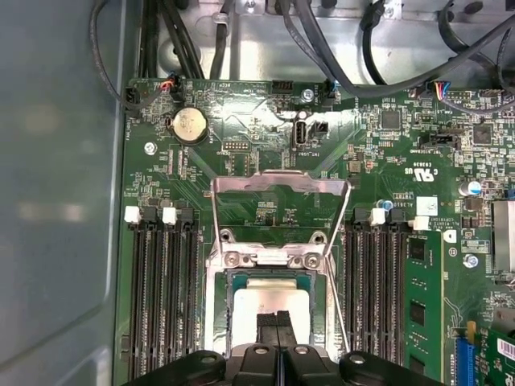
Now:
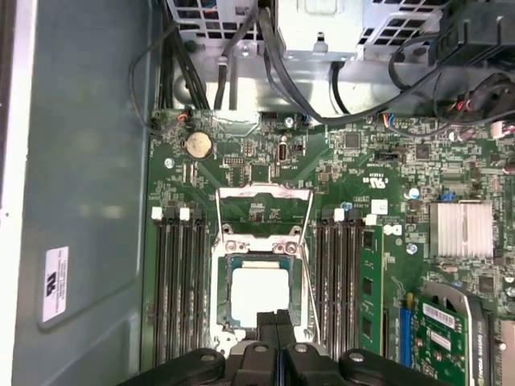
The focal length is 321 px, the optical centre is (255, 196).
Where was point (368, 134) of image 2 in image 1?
[411, 111]
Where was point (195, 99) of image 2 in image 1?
[186, 67]
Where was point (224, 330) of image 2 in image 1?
hidden
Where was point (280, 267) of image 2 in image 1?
[297, 286]
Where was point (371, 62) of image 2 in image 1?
[410, 22]
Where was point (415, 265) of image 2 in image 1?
[475, 283]
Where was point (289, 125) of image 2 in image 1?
[308, 99]
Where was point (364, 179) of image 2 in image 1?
[406, 170]
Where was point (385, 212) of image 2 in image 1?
[434, 213]
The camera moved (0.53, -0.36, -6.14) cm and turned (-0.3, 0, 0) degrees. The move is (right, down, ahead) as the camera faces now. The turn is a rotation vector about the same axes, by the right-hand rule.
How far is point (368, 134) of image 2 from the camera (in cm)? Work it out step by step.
Same point in image 1: (411, 111)
Lens distortion: small
Corrected for the turn = (411, 111) rotated by (0.3, 0, 0) degrees = (411, 109)
Parallax in x = 411 - 368 = 43 px
Pixels from centre = 411 - 255 = 156 px
Depth = (focal length * move right - pixels from centre * move ahead) / parallax = (321 * 0.53 - 156 * (-6.14)) / 43 = (170.13 - (-957.84)) / 43 = 1127.97 / 43 = 26.2 cm
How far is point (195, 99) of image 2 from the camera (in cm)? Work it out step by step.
Same point in image 1: (186, 67)
Lens distortion: small
Corrected for the turn = (186, 67) rotated by (0.3, 0, 0) degrees = (186, 65)
Parallax in y = 65 - 99 = -34 px
Pixels from centre = 65 - 196 = -131 px
Depth = (focal length * move down - pixels from centre * move ahead) / parallax = (321 * (-0.36) - (-131) * (-6.14)) / (-34) = (-115.56 - 804.34) / (-34) = -919.9 / (-34) = 27.1 cm
